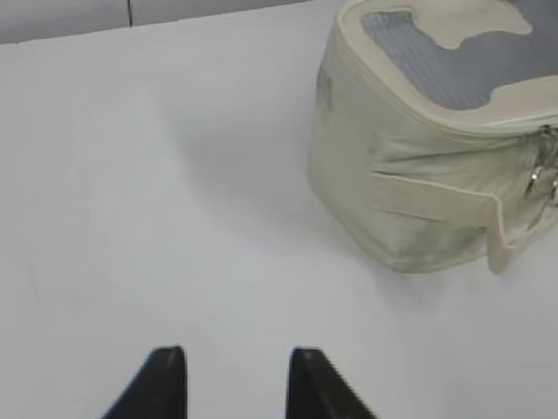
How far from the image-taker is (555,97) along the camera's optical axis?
1.302 ft

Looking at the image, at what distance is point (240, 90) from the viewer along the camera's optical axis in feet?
2.07

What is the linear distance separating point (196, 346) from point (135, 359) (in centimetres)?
3.9

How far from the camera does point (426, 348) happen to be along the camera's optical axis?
17.27 inches

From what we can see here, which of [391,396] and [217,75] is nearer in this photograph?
[391,396]

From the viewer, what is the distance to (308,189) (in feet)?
1.77

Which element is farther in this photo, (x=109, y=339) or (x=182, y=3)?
(x=182, y=3)

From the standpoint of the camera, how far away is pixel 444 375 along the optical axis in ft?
1.40

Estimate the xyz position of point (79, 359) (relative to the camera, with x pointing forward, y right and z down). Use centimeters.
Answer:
(40.8, -12.6, 9.5)

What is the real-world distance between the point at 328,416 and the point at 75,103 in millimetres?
556

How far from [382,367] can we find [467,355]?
0.06 m

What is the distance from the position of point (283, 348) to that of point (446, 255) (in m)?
0.13

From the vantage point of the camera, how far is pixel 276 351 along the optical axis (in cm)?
42.6

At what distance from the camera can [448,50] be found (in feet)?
1.39

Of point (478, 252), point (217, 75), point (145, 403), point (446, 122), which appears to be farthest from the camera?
point (217, 75)

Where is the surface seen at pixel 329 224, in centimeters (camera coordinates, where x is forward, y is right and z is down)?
(51.3, 3.9, 1.1)

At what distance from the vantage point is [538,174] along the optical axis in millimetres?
424

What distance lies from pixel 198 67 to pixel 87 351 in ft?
1.11

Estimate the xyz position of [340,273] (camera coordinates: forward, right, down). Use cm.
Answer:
(47.8, 4.4, 4.6)

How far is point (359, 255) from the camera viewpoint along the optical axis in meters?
0.49

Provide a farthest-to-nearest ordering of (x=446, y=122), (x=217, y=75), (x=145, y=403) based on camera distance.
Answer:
(x=217, y=75), (x=446, y=122), (x=145, y=403)

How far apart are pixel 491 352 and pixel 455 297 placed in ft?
0.15

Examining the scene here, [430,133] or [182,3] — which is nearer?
[430,133]
